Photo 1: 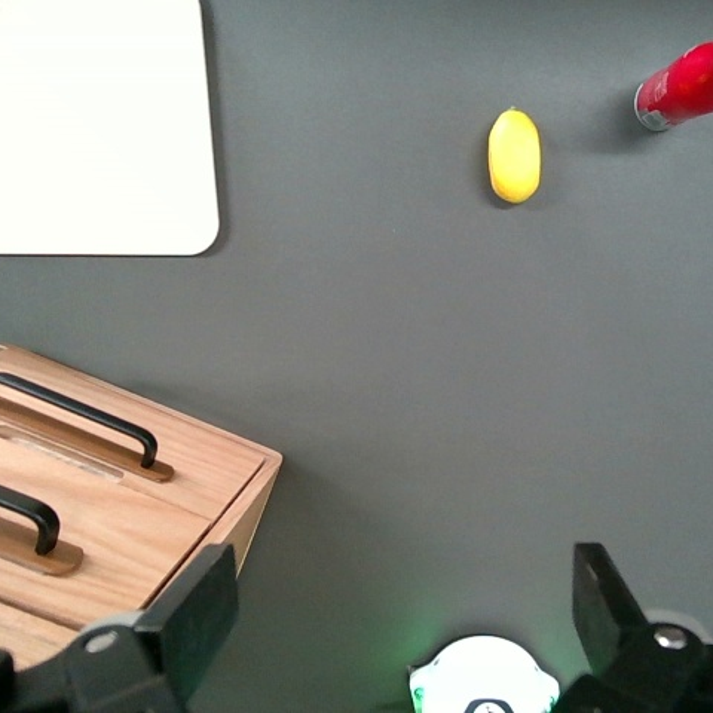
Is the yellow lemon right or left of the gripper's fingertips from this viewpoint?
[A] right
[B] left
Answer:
[A] right
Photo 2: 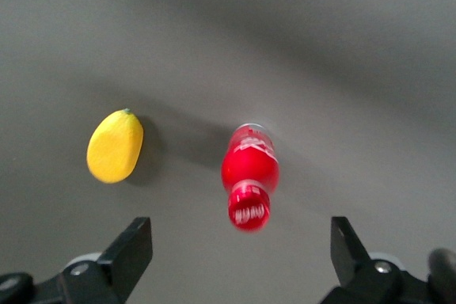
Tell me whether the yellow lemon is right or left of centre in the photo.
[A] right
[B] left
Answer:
[B] left
